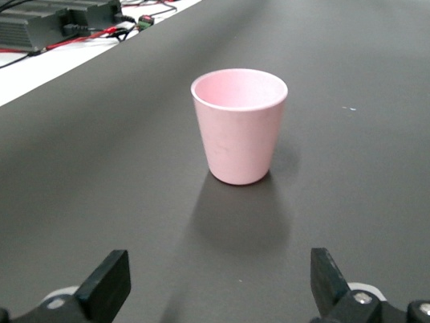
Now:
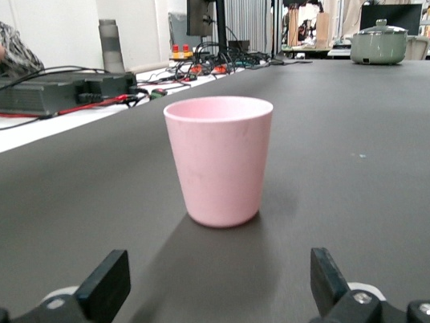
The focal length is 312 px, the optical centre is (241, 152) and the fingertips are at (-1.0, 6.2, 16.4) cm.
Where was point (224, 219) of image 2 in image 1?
[243, 179]
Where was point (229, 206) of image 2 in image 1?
[249, 170]
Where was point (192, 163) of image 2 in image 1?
[219, 139]
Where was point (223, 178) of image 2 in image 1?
[245, 151]
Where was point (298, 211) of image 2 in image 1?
[300, 169]
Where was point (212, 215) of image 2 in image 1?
[234, 177]
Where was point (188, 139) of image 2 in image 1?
[217, 122]
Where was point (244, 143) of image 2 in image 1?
[264, 124]
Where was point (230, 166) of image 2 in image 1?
[252, 143]
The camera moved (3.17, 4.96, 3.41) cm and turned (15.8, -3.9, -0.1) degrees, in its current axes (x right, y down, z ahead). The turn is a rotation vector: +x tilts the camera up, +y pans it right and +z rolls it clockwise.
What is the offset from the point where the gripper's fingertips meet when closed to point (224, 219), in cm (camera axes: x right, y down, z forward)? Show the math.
Match in image 1: (243, 179)
Lens distortion: small
Corrected for the turn = (243, 179) rotated by (-15.8, 3.9, 0.1) degrees = (265, 270)
Shift in y = 270 − 219 = 51 px
Pixels from centre = 270 − 152 = 118 px
Depth = (focal length × move down − pixels from centre × move ahead) / shift = (312 × 4.96 − 118 × 3.41) / 51 = (1547.52 − 402.38) / 51 = 1145.14 / 51 = 22.5 cm
Right of the camera = (x − centre x) × depth / focal length = (224 − 241) × 22.5 / 312 = -1.2 cm
Down from the camera = (y − centre y) × depth / focal length = (219 − 152) × 22.5 / 312 = 4.8 cm
From the fingertips = (right, down, depth) − fingertips = (-1.2, 4.8, 22.5) − (-1.0, 6.2, 16.4) = (-0.2, -1.4, 6.1) cm
Would the fingertips close on that exact spot? no
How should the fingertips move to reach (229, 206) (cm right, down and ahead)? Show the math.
Match in image 1: (249, 170)
Lens distortion: small
Corrected for the turn = (249, 170) rotated by (-15.8, 3.9, 0.1) degrees = (271, 260)
Shift in y = 260 − 206 = 54 px
Pixels from centre = 260 − 152 = 108 px
Depth = (focal length × move down − pixels from centre × move ahead) / shift = (312 × 4.96 − 108 × 3.41) / 54 = (1547.52 − 368.28) / 54 = 1179.24 / 54 = 21.8 cm
Right of the camera = (x − centre x) × depth / focal length = (229 − 241) × 21.8 / 312 = -0.8 cm
Down from the camera = (y − centre y) × depth / focal length = (206 − 152) × 21.8 / 312 = 3.8 cm
From the fingertips = (right, down, depth) − fingertips = (-0.8, 3.8, 21.8) − (-1.0, 6.2, 16.4) = (0.2, -2.4, 5.4) cm
Would the fingertips close on that exact spot? no
